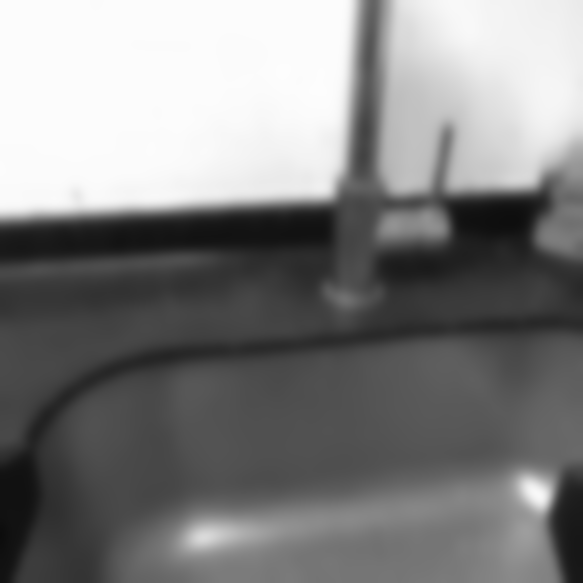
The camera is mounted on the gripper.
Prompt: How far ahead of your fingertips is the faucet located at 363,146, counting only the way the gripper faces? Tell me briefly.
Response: 302 millimetres from the fingertips.

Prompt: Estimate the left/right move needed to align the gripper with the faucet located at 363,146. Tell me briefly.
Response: Should be 43 millimetres right.

